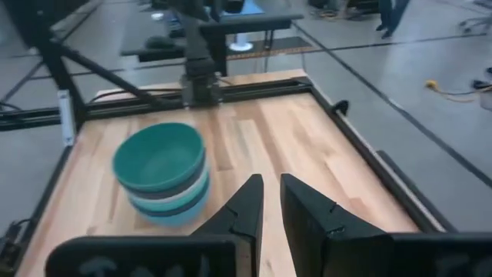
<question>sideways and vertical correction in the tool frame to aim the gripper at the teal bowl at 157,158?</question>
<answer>Left by 17.7 centimeters, down by 14.0 centimeters.</answer>
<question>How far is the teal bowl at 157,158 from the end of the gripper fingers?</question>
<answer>39.8 centimeters.</answer>
